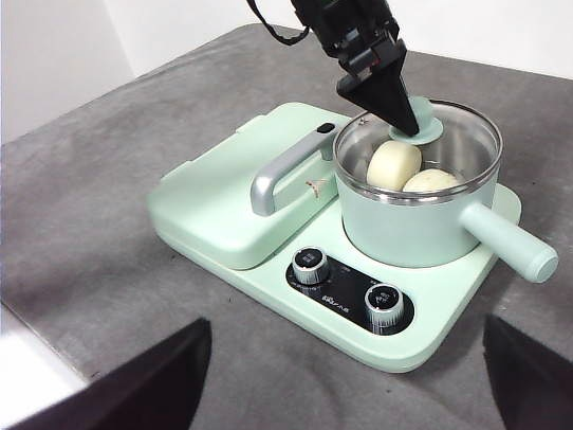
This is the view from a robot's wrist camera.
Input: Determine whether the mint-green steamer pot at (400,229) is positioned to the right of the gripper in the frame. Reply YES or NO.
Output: YES
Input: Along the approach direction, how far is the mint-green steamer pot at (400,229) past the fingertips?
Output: 11.2 in
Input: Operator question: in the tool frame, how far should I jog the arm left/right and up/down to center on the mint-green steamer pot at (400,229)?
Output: right 1.9 in; down 3.6 in
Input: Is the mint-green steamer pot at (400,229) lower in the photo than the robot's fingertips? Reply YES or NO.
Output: NO
